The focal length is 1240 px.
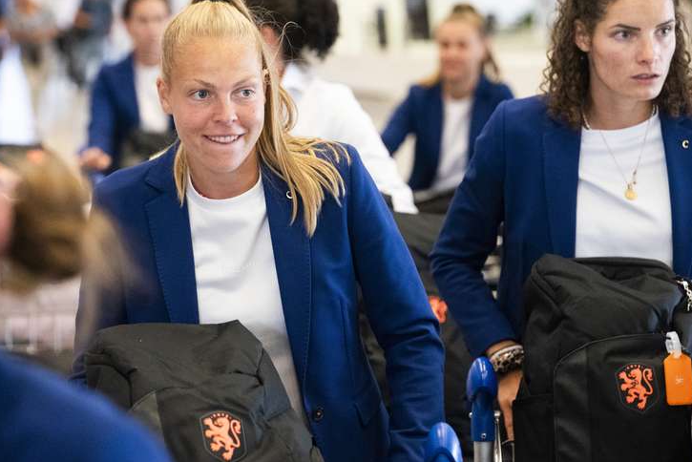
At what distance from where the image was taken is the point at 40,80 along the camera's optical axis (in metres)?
25.3

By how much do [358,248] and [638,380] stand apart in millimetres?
672

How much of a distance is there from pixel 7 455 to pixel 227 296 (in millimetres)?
1435

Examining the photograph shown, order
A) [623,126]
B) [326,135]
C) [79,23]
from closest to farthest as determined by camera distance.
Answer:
1. [623,126]
2. [326,135]
3. [79,23]

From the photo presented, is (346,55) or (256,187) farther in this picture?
(346,55)

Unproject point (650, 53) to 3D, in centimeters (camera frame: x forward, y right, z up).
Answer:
(311, 76, 44)

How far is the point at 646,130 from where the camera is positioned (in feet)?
10.6

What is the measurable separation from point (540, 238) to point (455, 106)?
3.21 metres

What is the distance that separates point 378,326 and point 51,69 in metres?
27.2

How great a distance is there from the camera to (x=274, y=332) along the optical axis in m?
2.74

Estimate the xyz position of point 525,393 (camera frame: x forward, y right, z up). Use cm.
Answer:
(287, 41, -37)

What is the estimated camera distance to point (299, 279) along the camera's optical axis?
107 inches

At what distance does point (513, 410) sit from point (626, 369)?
0.29 metres

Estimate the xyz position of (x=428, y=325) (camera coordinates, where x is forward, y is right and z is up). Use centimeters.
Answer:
(280, 18, -21)

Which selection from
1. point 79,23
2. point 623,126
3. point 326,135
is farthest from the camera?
point 79,23

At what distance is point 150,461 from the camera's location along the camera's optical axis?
134 cm

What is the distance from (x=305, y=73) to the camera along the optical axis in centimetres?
480

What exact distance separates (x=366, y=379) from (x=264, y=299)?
303mm

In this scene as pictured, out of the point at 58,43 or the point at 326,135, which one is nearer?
the point at 326,135

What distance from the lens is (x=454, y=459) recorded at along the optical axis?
8.24ft

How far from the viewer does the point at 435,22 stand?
14981 millimetres

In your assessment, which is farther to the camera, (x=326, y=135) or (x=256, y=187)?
(x=326, y=135)

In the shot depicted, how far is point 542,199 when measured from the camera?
323 centimetres
